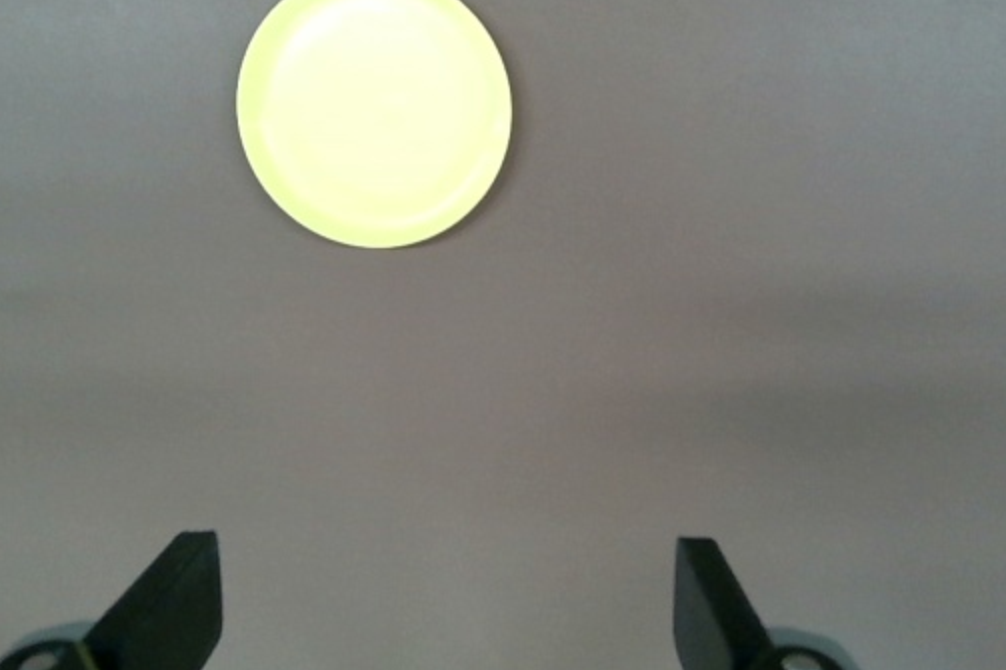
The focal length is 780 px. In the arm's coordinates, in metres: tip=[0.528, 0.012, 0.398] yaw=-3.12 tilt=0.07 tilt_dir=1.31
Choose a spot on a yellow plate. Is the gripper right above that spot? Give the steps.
Yellow plate: at (375, 109)
Where the gripper would land: (497, 254)
Offset right in the picture ≈ -0.083 m
Offset up in the picture ≈ 0.103 m
Picture right, in the arm's axes = (cos(yaw), sin(yaw)) = (cos(-3.12), sin(-3.12)) = (-1.000, -0.022)
Picture up, in the arm's axes = (-sin(yaw), cos(yaw)) = (0.022, -1.000)
Move = offset right × picture right + offset up × picture up = -0.083 × (-1.000, -0.022) + 0.103 × (0.022, -1.000) = (0.085, -0.101) m
Target = tip + move = (0.528, 0.012) + (0.085, -0.101) = (0.613, -0.089) m
Distance to move = √(0.085² + (-0.101)²) = 0.132 m
Lined up (within 0.02 m)? 0.132 ≥ 0.02, so no
